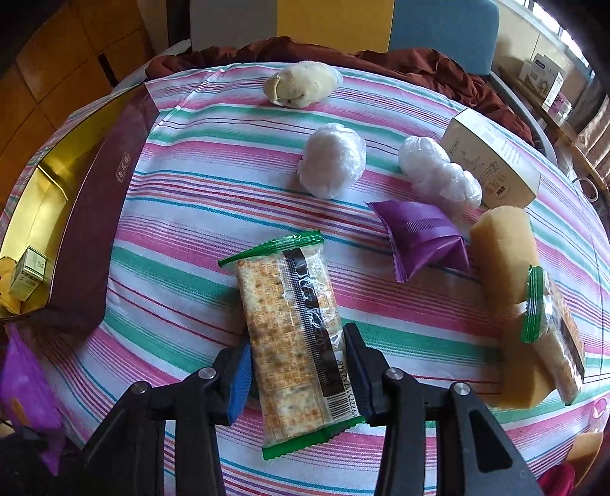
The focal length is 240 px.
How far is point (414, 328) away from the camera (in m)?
0.122

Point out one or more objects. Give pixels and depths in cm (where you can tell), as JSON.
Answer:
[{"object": "grey carton", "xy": [492, 160]}, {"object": "maroon box wall", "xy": [87, 237]}, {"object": "green-edged cracker packet", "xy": [282, 298], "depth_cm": 10.6}, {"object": "sheet", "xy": [213, 198], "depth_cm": 15.7}, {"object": "yellow sponge", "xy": [503, 259]}]

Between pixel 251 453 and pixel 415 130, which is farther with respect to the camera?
pixel 415 130

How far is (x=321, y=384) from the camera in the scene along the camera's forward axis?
92 mm

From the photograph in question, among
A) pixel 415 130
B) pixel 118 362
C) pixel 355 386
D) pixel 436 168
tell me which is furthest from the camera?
pixel 415 130

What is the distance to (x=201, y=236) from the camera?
0.146 meters

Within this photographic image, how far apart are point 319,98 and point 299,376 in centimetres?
25.6

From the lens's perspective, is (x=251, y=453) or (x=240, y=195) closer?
(x=251, y=453)

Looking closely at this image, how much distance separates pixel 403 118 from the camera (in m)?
0.197

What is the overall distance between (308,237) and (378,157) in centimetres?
11.2

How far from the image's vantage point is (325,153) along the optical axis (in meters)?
0.145

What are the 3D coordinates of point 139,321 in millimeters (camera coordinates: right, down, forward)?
(-105, 36, 124)

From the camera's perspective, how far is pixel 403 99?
8.45 inches

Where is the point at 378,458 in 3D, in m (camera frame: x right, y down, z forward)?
(0.044, 0.109, 0.093)

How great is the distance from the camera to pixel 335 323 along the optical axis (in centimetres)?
10.3

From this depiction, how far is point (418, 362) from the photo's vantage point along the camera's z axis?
0.115 metres

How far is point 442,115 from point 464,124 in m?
0.102

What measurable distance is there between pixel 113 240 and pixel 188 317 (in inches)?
3.98
